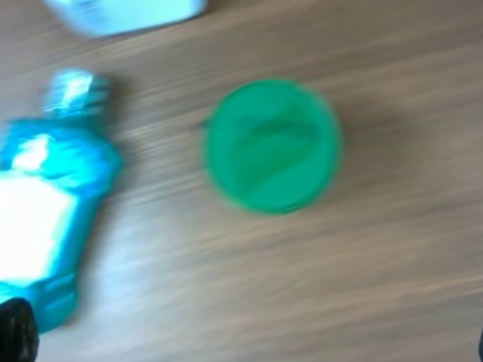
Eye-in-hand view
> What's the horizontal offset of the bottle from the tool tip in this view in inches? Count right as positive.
-5.3
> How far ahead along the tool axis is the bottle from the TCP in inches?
7.1
